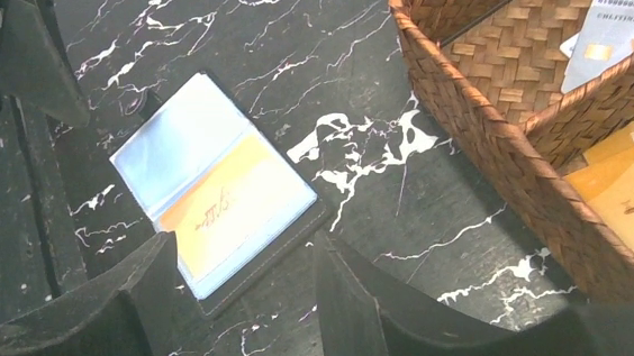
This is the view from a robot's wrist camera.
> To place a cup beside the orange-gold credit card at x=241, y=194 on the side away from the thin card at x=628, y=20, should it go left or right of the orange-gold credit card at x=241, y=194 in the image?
left
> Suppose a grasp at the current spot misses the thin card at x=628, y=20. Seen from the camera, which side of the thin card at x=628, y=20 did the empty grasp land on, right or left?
left
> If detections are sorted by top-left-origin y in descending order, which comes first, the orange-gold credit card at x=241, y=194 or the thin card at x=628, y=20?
the orange-gold credit card
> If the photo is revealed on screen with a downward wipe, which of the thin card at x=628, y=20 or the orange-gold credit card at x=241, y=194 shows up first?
the thin card
